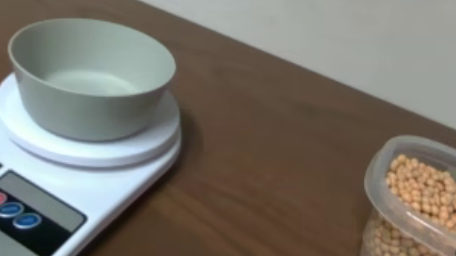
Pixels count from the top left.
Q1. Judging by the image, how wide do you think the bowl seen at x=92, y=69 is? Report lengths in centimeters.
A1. 10.9 centimeters

